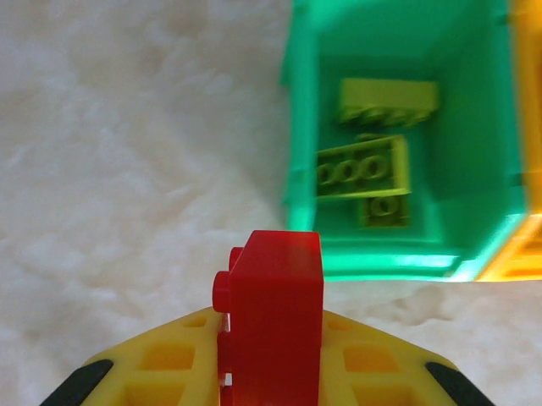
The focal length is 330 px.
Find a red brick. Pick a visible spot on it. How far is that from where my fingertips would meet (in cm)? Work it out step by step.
Where the fingertips would meet: pixel (268, 327), depth ~ 9.4 cm
Red brick: pixel (273, 305), depth ~ 6.6 cm
Ahead = object depth - fingertip depth = 6.6 - 9.4 = -2.8 cm
Right of the fingertips ~ 0.1 cm
Down from the fingertips ~ -1.5 cm
Straight-line distance = sqrt(ahead**2 + right**2 + down**2) = sqrt((-2.8)**2 + 0.1**2 + (-1.5)**2) = 3.2 cm
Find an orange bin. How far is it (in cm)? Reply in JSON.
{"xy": [521, 255], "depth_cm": 19.5}
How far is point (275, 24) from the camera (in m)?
0.26
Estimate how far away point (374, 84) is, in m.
0.22
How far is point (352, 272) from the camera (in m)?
0.20
